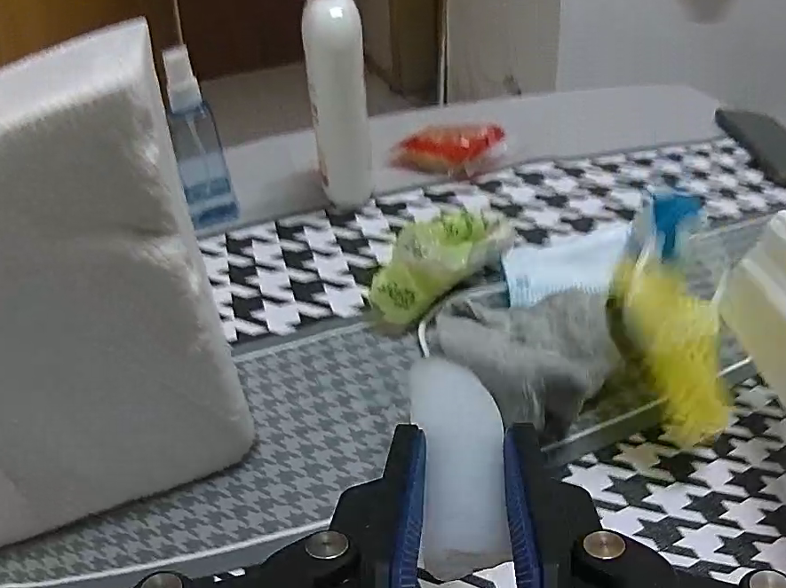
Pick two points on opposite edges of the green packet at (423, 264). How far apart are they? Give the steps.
True size ≈ 8.7 cm
Endpoints: (366, 306), (493, 214)
Apparent size = √((493 - 366)² + (306 - 214)²) = 157 px
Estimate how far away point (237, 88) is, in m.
3.072
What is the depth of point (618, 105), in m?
0.549
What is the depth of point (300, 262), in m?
0.325
